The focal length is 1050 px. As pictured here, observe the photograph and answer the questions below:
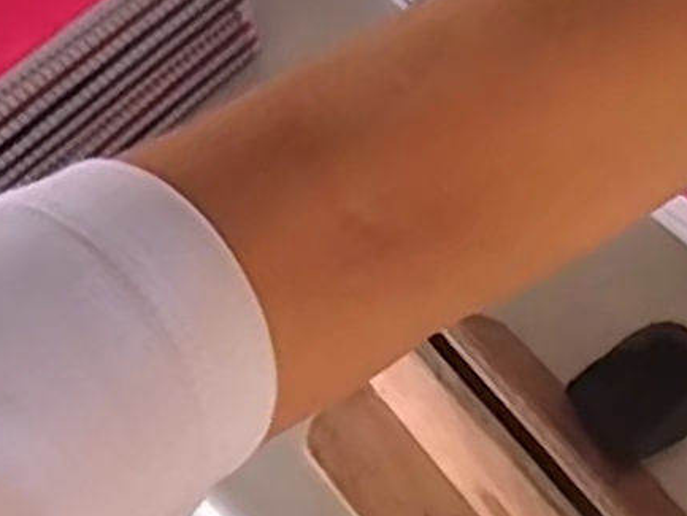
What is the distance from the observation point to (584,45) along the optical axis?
206 mm

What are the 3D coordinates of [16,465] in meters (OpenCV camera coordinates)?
(-0.053, 0.034, 0.177)

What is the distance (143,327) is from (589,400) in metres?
0.421

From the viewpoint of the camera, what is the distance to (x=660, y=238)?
1.968 ft

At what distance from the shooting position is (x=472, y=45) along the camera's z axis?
21.1cm

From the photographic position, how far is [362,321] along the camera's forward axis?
0.228 metres

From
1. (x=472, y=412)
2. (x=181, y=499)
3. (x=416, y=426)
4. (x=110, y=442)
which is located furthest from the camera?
(x=416, y=426)

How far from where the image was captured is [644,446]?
1.854 feet

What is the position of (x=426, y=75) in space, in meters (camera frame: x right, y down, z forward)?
(0.017, -0.036, 0.212)

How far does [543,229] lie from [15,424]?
0.373 feet

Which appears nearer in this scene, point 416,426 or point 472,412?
point 472,412

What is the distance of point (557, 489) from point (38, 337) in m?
0.327

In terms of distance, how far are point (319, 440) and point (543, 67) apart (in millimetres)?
407

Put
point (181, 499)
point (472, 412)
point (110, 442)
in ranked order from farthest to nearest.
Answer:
1. point (472, 412)
2. point (181, 499)
3. point (110, 442)

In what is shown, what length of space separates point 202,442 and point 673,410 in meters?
0.422

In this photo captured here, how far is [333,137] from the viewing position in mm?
216

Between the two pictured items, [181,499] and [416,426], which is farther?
[416,426]

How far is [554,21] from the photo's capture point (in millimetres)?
210

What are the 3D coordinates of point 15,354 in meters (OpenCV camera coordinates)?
(-0.054, 0.017, 0.183)

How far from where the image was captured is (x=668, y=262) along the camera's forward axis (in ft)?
1.964

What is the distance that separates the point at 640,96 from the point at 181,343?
0.102 metres

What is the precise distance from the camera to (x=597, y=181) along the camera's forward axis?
0.221 m

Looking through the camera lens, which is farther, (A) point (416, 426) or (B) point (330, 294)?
(A) point (416, 426)
